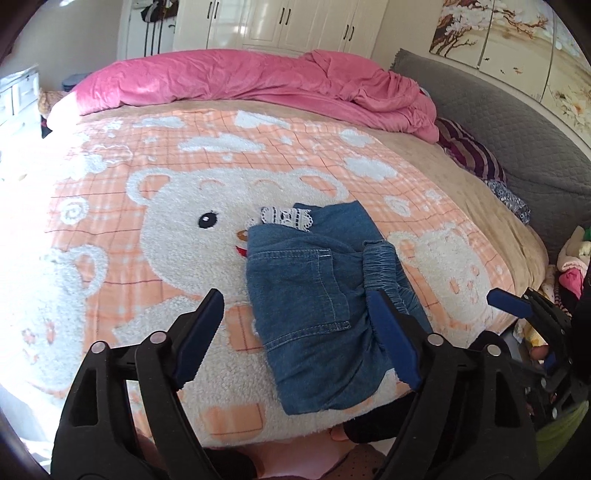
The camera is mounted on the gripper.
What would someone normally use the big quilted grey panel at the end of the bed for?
It is a headboard, normally used to lean against while sitting up in bed.

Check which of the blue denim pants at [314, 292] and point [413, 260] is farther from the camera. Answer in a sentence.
Seen from the camera, of the blue denim pants at [314, 292] and point [413, 260] the further one is point [413, 260].

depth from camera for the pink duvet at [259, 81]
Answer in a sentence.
The camera depth at the pink duvet at [259, 81] is 68.6 cm.

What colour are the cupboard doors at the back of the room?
White

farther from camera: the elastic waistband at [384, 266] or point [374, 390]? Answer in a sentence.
Comparing how far the elastic waistband at [384, 266] and point [374, 390] are from the camera, the farther is the elastic waistband at [384, 266].

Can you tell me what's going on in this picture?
A folded denim garment lies on a bed covered with a bear-patterned blanket, with black gripper arms reaching in from the bottom and right.

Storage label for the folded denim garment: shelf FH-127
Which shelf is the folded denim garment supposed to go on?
It should go on shelf FH-127.

